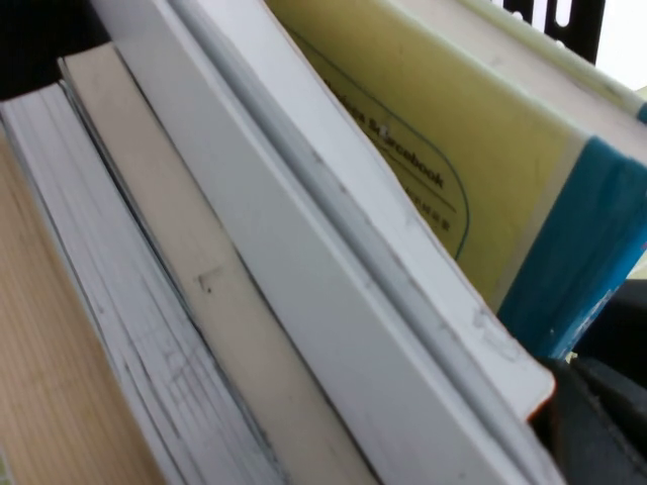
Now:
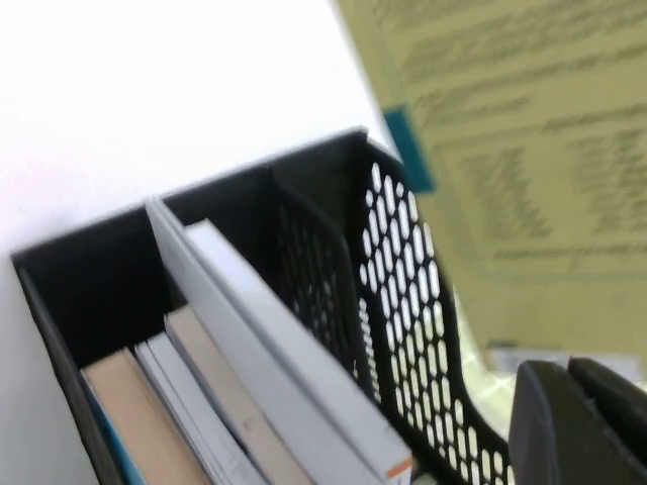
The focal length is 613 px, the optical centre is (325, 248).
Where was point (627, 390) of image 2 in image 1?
on the gripper
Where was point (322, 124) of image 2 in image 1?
out of view
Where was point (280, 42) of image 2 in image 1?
out of view
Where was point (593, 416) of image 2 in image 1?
on the gripper
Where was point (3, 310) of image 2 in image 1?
out of view
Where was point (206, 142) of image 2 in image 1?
out of view
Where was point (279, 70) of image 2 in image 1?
out of view
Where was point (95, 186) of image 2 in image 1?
out of view
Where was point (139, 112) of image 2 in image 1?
out of view
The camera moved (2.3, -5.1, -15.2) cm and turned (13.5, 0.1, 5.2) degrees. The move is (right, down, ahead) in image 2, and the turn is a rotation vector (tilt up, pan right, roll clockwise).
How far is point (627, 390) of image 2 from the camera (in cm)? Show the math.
Match in image 1: it moves with the camera, so can't triangulate
Depth ≈ 9.9 cm
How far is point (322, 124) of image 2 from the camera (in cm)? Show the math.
Match in image 1: out of view, so can't triangulate
Depth ≈ 46.5 cm
